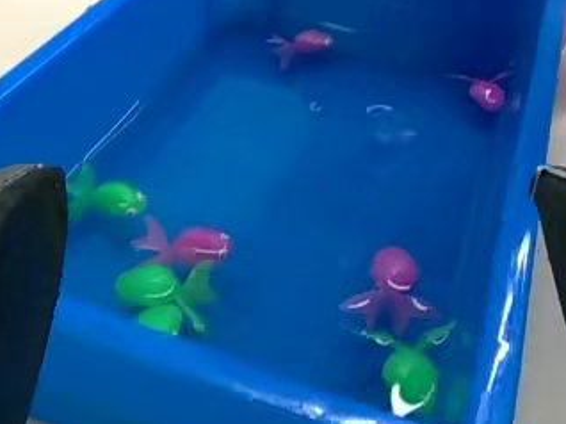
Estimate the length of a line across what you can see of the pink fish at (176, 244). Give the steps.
Physical size ≈ 3.3 cm
Edge pixels: (144, 237), (226, 255)
Size in pixels = √((226 - 144)² + (255 - 237)²) = 84 px
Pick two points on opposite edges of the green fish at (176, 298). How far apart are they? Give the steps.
Physical size ≈ 3.2 cm
Edge pixels: (124, 300), (214, 297)
Size in pixels = √((214 - 124)² + (300 - 297)²) = 90 px
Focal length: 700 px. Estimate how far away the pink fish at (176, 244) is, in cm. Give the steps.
Distance from the camera = focal length × physical size / size in pixels = 700 × 3.3 / 84 = 27.5 cm
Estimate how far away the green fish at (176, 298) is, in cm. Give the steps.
Distance from the camera = focal length × physical size / size in pixels = 700 × 3.2 / 90 = 24.9 cm
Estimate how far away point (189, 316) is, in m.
0.24
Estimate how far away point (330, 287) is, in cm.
25.3
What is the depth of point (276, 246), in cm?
26.9
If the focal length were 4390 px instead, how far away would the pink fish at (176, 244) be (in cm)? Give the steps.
Distance from the camera = focal length × physical size / size in pixels = 4390 × 3.3 / 84 = 172.5 cm
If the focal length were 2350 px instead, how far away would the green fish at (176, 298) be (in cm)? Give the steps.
Distance from the camera = focal length × physical size / size in pixels = 2350 × 3.2 / 90 = 83.6 cm
